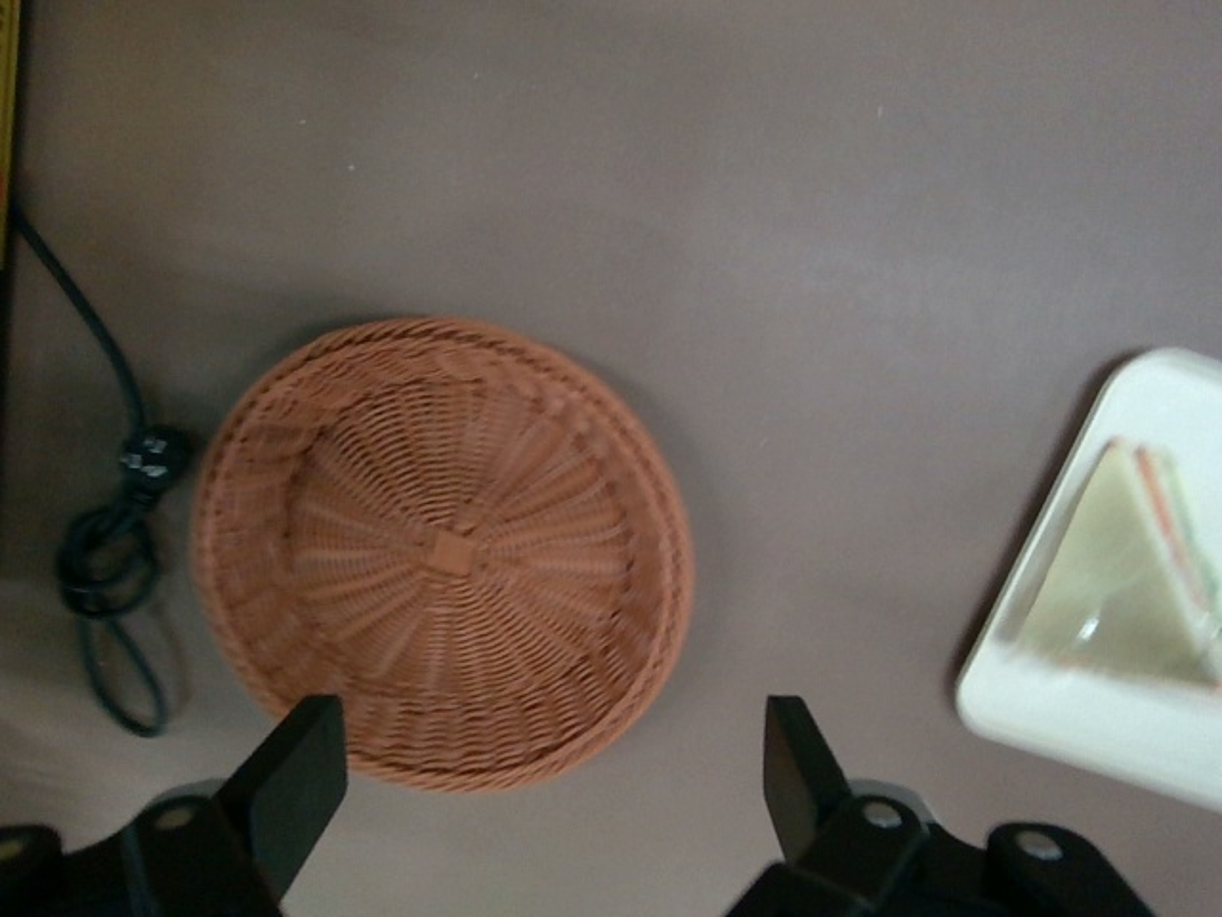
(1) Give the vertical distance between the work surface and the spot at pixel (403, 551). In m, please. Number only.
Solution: 0.015
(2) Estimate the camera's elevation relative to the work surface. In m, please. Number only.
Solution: 0.453
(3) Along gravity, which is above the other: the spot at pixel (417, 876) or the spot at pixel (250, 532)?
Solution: spot at pixel (250, 532)
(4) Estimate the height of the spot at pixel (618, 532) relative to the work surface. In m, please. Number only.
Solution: 0.016
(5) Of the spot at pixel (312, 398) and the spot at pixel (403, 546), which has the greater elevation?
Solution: spot at pixel (312, 398)
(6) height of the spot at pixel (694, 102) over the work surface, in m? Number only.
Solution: 0.000
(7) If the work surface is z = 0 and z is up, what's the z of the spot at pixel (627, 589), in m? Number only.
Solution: 0.020
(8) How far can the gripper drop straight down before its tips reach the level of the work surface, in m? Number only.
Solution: 0.307
